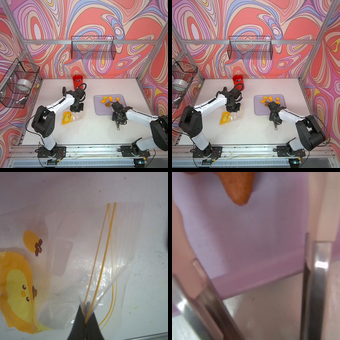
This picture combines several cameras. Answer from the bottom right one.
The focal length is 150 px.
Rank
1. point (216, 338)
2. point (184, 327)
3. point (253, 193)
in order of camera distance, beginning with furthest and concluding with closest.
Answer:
1. point (184, 327)
2. point (253, 193)
3. point (216, 338)

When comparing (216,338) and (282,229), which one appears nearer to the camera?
(216,338)

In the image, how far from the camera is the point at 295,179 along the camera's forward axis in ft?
0.252

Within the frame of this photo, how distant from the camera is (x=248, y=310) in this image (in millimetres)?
97

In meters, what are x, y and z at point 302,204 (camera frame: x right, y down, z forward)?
(0.027, -0.027, 0.079)

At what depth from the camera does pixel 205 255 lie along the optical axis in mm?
92

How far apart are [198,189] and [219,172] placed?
22 mm

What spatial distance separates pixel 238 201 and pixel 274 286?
0.166ft

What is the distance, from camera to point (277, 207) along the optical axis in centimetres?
8.1

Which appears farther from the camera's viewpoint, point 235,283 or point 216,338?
point 235,283

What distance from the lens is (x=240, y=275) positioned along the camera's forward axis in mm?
90

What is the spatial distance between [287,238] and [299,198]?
21 millimetres

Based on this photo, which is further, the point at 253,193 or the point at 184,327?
the point at 184,327

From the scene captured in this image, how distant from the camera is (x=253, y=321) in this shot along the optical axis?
0.098m

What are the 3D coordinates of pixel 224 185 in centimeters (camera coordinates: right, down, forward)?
(-1.4, -3.0, 6.9)

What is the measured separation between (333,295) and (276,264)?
43 mm

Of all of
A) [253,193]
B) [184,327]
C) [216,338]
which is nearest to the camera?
[216,338]

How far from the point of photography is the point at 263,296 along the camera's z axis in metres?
0.094

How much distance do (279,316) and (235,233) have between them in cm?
5.8

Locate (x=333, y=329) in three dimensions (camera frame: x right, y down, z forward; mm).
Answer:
(53, 47, 93)

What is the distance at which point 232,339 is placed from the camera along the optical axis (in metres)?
0.067

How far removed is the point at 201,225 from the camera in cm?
8.8
